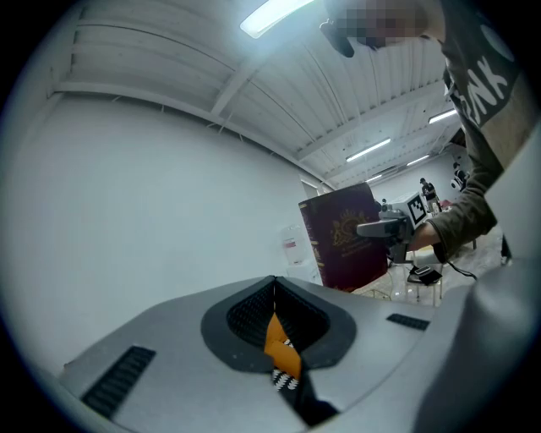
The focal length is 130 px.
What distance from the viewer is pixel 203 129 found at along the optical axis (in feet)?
4.19

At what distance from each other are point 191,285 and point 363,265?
101.2 cm

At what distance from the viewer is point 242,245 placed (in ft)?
3.93

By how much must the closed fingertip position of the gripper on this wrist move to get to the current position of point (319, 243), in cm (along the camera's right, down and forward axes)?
(9.3, 0.4, 14.7)

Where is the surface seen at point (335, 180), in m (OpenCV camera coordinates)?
(2.430, -1.366, 4.534)

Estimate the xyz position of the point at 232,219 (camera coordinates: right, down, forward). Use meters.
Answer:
(-0.386, 0.035, 1.226)

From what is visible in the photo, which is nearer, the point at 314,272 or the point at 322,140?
the point at 314,272

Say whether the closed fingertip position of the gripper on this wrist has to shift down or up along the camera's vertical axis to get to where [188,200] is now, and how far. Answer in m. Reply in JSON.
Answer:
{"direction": "up", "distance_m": 0.181}

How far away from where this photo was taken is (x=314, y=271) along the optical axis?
1397mm

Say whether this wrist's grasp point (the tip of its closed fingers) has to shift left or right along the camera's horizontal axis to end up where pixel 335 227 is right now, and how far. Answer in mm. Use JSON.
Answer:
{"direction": "right", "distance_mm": 123}

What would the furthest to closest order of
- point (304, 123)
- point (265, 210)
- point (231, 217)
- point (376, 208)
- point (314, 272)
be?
1. point (304, 123)
2. point (265, 210)
3. point (314, 272)
4. point (231, 217)
5. point (376, 208)

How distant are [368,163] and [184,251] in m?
5.31

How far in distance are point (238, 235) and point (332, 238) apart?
42.12 inches

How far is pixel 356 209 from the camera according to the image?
244mm

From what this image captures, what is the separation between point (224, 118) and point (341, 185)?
5.18 m

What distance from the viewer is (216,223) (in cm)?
108.6

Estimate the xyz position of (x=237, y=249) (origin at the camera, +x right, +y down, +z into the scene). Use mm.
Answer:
(-325, 310, 1147)

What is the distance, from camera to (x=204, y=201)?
42.07 inches

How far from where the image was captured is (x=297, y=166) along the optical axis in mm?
2984

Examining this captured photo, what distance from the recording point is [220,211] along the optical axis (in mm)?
1149

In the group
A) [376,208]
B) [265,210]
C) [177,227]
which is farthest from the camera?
[265,210]

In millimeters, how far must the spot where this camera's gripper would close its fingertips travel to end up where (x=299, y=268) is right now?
1416

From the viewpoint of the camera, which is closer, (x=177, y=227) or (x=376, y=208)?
(x=376, y=208)

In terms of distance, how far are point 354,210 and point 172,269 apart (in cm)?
105.7

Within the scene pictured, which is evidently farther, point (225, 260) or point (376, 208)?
point (225, 260)

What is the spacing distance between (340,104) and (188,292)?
2.94m

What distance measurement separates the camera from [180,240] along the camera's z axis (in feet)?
2.71
